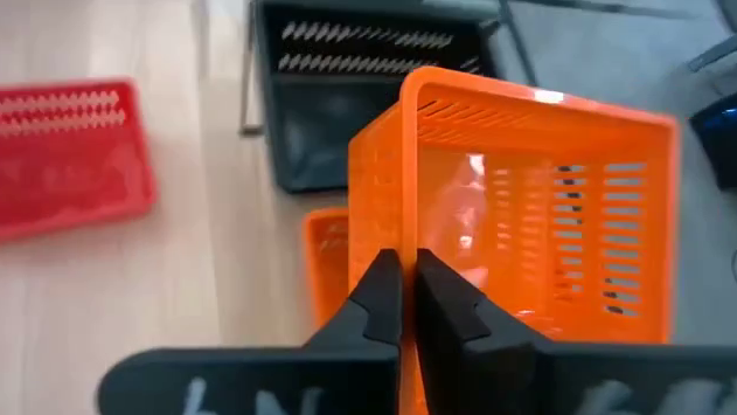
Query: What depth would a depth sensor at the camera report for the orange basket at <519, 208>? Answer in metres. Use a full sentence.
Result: From where the picture was taken, the orange basket at <519, 208> is about 0.205 m away.
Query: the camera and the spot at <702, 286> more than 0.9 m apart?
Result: yes
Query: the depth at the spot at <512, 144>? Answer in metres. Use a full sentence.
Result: The depth of the spot at <512, 144> is 0.184 m.
